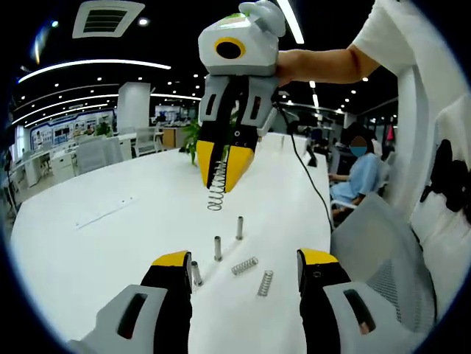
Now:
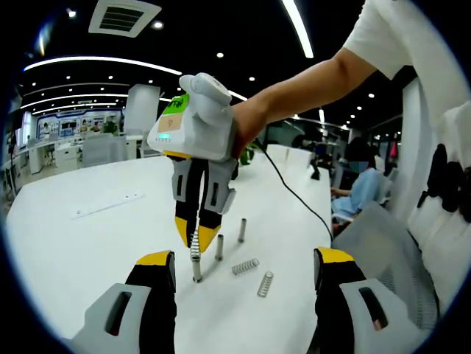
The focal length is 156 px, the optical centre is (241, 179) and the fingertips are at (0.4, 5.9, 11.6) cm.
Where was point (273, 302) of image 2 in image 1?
[273, 301]
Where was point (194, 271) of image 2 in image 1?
[194, 275]
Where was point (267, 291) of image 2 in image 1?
[268, 290]
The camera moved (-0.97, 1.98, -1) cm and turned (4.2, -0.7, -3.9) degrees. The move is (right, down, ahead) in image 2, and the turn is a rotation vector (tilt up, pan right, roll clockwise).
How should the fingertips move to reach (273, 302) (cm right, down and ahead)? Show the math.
In image 1: (273, 301)
Lens distortion: too large to triangulate
Estimated depth ≈ 19.3 cm
Right of the camera ≈ 5.2 cm
Down from the camera ≈ 20.1 cm
From the fingertips = (right, down, depth) − fingertips = (5.2, 20.1, 19.3) − (0.4, 5.9, 11.6) = (4.8, 14.2, 7.7) cm
Is that point where the fingertips would close? no
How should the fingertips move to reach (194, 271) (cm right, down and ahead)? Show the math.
In image 1: (194, 275)
Lens distortion: too large to triangulate
Estimated depth ≈ 20.7 cm
Right of the camera ≈ -7.4 cm
Down from the camera ≈ 14.5 cm
From the fingertips = (right, down, depth) − fingertips = (-7.4, 14.5, 20.7) − (0.4, 5.9, 11.6) = (-7.8, 8.6, 9.1) cm
Is that point where the fingertips would close? no
